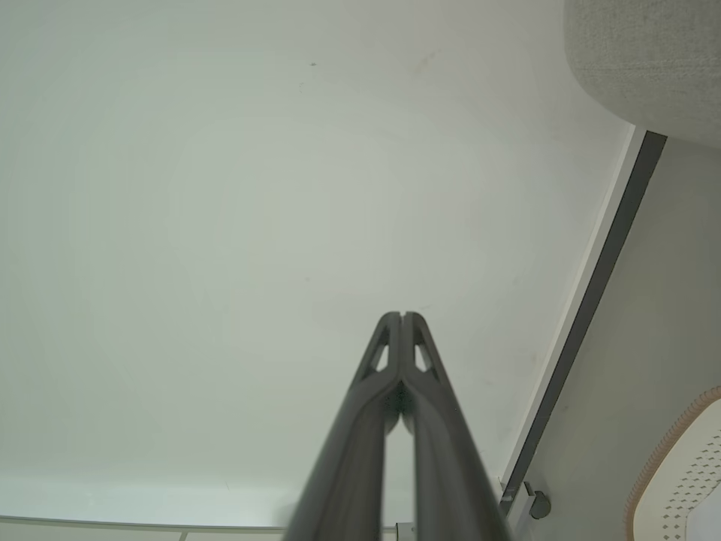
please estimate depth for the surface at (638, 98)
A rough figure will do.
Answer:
26 centimeters
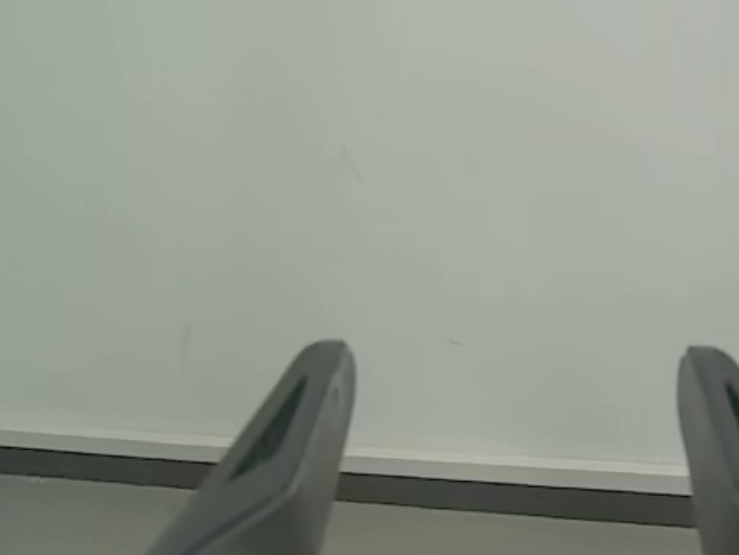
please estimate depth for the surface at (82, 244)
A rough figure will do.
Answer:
85 centimeters
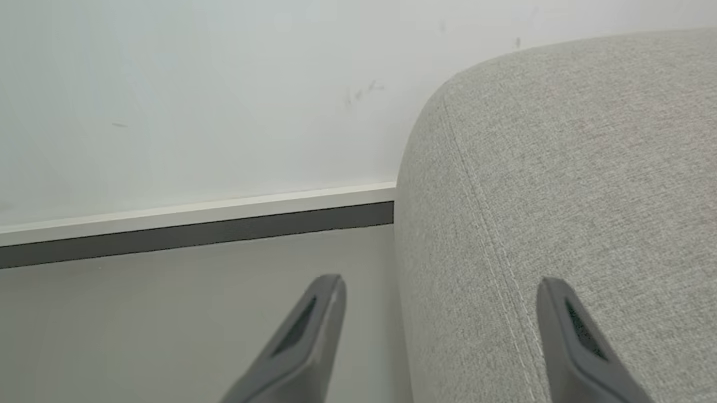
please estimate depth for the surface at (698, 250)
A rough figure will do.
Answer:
16 centimeters
